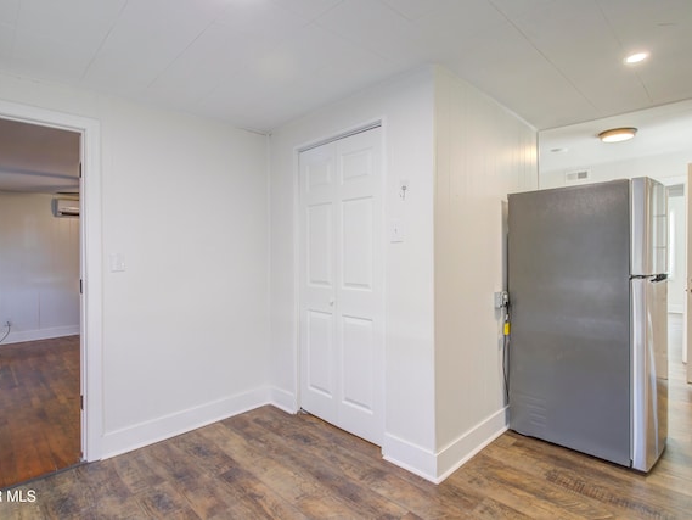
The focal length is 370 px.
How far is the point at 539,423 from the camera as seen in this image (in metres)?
2.49

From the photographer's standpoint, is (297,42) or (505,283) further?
(505,283)

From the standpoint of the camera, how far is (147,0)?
1.57 meters

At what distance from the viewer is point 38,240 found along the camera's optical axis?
20.1 feet

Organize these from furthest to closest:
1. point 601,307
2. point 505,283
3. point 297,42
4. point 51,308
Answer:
point 51,308 > point 505,283 > point 601,307 > point 297,42

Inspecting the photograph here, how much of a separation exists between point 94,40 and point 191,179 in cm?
112

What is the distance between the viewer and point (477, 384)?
244cm

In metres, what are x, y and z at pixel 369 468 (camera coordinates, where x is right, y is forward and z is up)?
(0.14, 2.23, -1.24)

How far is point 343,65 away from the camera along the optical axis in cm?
211

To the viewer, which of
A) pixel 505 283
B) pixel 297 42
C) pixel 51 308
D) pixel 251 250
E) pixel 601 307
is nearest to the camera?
pixel 297 42

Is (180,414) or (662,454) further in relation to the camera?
(180,414)

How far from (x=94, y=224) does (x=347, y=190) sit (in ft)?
5.39

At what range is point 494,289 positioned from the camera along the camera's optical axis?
2.63 metres

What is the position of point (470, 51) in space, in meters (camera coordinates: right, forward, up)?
(0.66, 1.94, 1.09)

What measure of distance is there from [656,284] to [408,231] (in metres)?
1.53

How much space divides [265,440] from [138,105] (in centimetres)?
248

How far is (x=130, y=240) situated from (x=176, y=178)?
1.84 feet

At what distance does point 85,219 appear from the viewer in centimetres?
245

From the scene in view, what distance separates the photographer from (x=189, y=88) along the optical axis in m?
2.42

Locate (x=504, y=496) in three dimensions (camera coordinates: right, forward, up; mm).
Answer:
(829, 1927, -1234)

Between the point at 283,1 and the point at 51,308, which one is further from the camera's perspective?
the point at 51,308

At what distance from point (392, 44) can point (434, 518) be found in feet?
7.68

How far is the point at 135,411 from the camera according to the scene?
8.59 ft
